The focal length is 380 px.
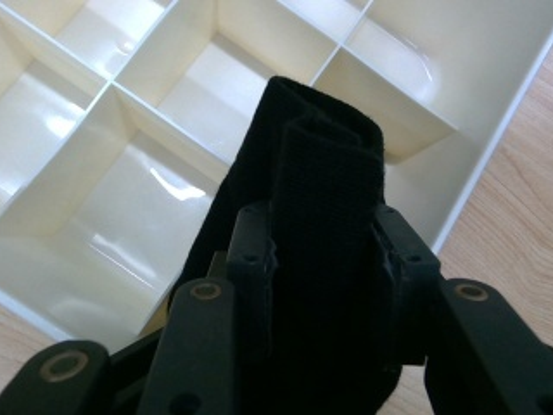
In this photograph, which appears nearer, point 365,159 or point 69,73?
point 365,159

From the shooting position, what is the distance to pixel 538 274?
0.198m

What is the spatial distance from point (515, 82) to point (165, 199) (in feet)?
0.479

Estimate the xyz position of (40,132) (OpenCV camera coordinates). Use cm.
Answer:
(-10.6, -3.4, 17.0)

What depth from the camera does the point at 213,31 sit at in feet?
0.601

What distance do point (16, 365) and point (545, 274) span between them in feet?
0.849

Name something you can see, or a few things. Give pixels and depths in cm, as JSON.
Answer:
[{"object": "white compartment tray", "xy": [503, 121], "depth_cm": 11.7}, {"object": "folded black fabric strap", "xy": [324, 163], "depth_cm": 7.8}]

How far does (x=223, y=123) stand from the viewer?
0.182 metres

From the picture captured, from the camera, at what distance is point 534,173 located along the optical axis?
0.206 meters

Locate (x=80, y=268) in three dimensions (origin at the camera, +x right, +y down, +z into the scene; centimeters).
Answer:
(-8.0, 2.5, 15.5)

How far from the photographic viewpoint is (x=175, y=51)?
0.159 meters

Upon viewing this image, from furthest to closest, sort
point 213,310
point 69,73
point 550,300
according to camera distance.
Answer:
point 550,300
point 69,73
point 213,310

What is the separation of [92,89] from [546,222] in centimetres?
23.7

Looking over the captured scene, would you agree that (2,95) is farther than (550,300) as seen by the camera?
No

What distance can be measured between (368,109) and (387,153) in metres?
0.032

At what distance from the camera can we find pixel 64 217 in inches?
6.29

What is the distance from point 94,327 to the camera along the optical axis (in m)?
0.106

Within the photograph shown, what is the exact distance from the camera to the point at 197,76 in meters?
0.183
